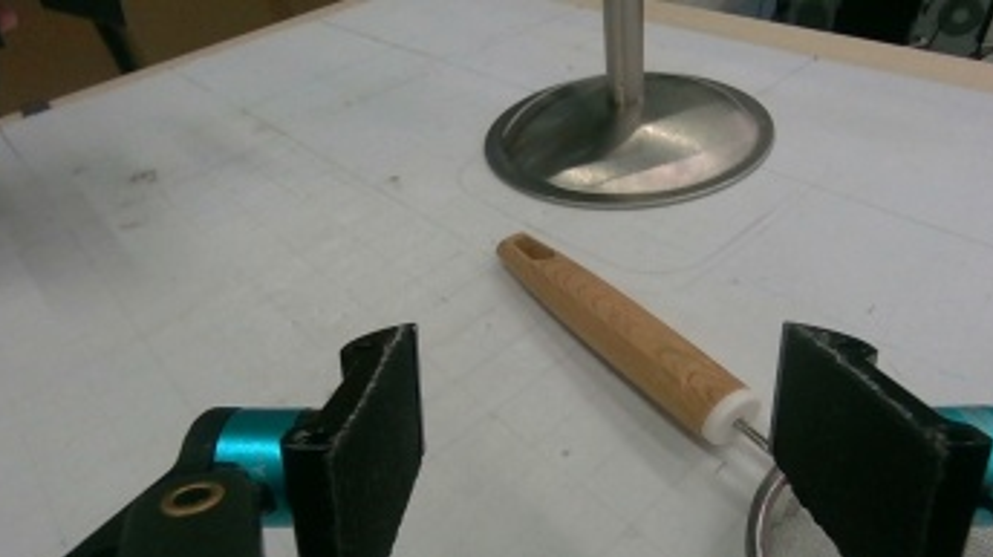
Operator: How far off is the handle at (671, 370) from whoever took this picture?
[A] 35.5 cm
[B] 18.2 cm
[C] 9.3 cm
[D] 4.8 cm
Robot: [B]
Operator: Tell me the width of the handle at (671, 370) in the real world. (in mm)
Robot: 19 mm
